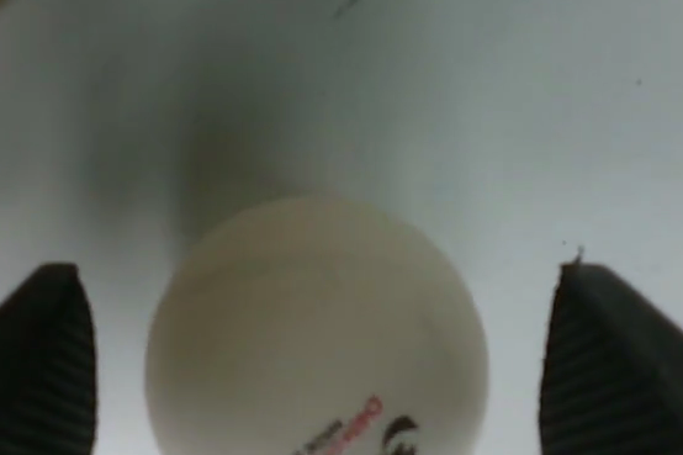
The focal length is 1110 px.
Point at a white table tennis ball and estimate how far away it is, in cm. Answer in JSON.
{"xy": [313, 350], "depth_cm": 11.2}
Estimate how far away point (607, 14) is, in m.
0.16
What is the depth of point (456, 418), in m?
0.12
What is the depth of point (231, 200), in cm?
15.0
